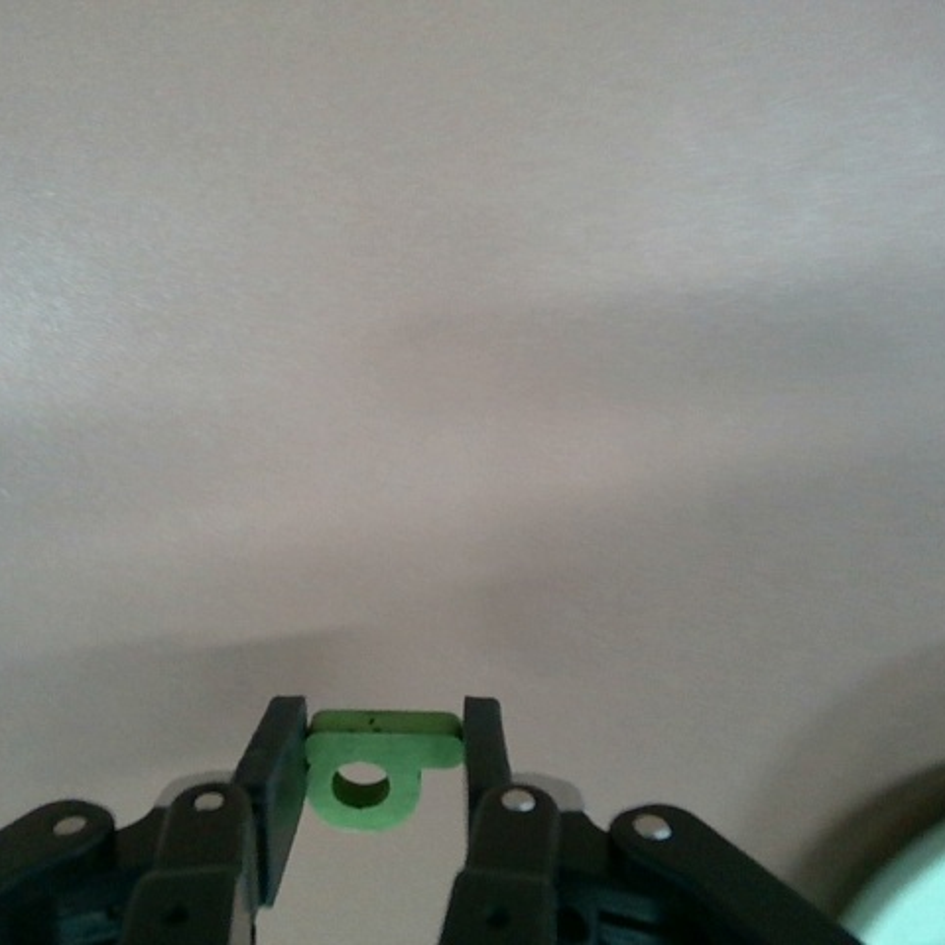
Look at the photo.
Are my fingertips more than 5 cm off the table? Yes.
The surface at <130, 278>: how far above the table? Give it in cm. Relative to the table, the height of the surface at <130, 278> is 0.0 cm.
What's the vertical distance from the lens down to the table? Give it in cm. The camera is 21.7 cm above the table.
